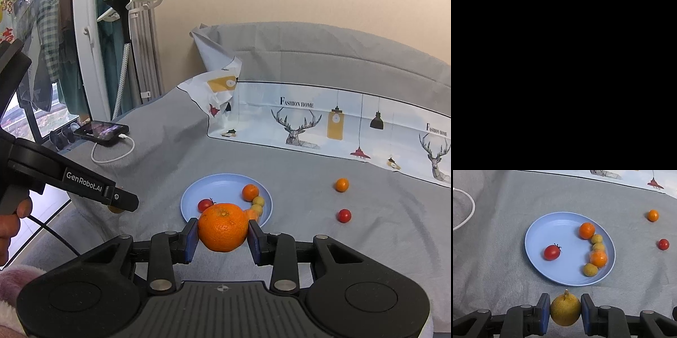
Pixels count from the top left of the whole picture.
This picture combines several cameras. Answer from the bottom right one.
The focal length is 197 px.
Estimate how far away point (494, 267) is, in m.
0.37
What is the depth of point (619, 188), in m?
0.62
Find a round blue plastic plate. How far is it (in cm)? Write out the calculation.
Position in the image: (546, 232)
Edges: (524, 241), (615, 257)
Apparent size = sqrt((615 - 524)**2 + (257 - 241)**2) = 92 px
Physical size ~ 19.6 cm
Depth = focal length * physical size / apparent size = 197 * 19.6 / 92 = 42.0 cm
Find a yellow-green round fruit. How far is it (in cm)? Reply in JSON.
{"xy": [565, 310], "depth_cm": 12.5}
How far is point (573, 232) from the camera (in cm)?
45.6
